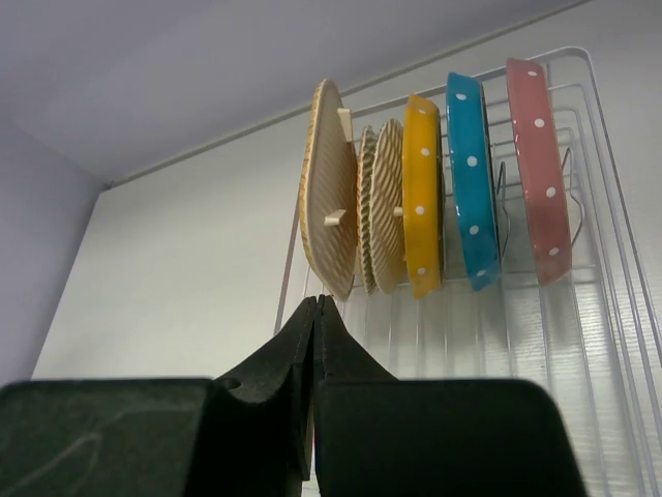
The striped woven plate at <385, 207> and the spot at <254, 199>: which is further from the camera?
the spot at <254, 199>
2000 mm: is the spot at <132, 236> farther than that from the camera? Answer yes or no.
no
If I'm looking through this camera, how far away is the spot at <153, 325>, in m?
0.643 m
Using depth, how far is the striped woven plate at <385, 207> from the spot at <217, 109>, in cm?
58.9 cm
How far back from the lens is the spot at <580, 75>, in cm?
48.5 cm
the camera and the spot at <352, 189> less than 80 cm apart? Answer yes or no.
yes
